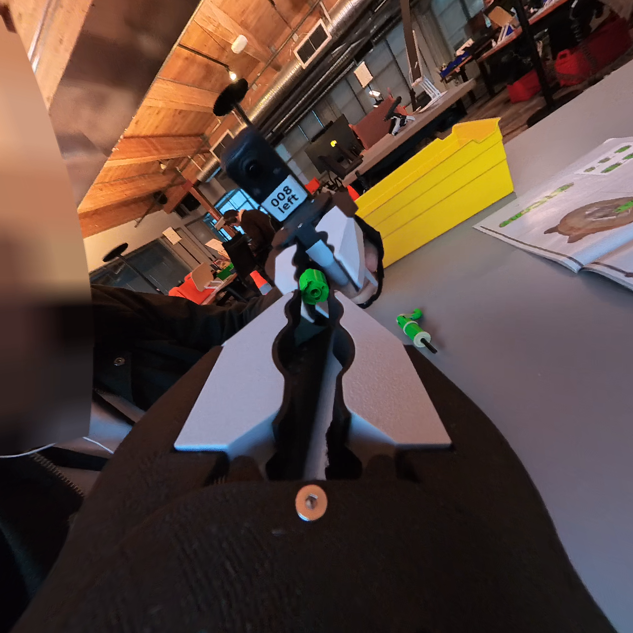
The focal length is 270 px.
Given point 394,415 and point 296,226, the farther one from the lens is point 296,226.
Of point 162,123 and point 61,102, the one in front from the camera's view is point 61,102.
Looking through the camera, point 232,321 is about 473 millimetres away.
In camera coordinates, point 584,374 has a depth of 171 millimetres.
